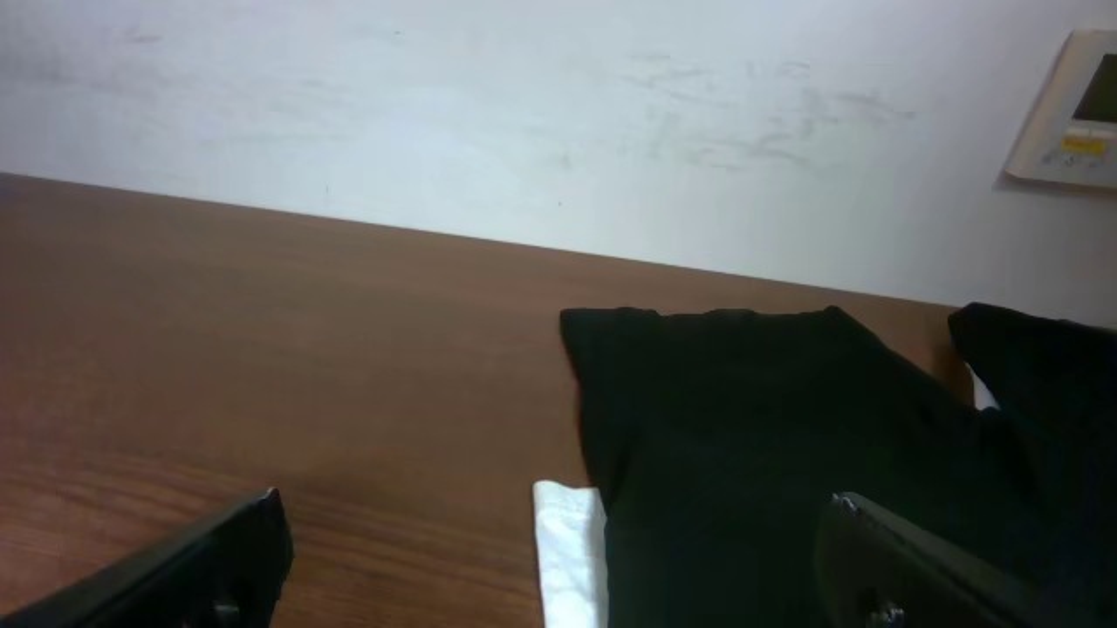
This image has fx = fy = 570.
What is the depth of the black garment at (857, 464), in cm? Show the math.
Real size: about 26.5 cm
Opposite edges: (588, 470), (1010, 461)
Size in pixels = sqrt((1010 - 588)^2 + (470 - 461)^2) = 422 px
Distance from the camera = focal length * real size / size in pixels = 570 * 26.5 / 422 = 35.8 cm
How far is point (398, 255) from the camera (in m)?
0.587
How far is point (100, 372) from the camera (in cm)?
38.4
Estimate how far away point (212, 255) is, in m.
0.550
